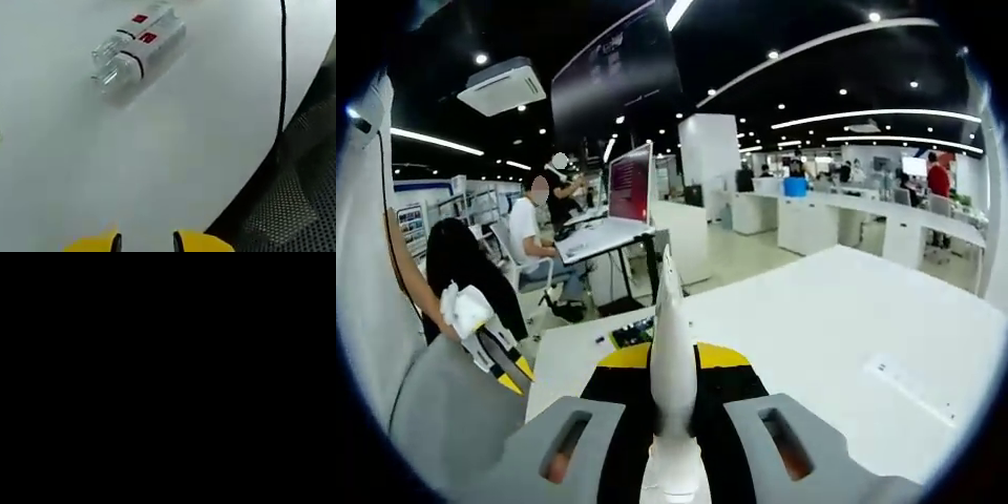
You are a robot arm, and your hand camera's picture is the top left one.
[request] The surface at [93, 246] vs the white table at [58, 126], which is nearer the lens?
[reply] surface at [93, 246]
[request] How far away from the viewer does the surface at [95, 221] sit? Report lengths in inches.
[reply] 6.1
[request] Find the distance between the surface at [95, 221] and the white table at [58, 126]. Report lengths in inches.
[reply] 3.9
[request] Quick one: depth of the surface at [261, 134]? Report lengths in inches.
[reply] 7.4
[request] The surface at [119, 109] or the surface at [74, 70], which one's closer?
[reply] surface at [119, 109]
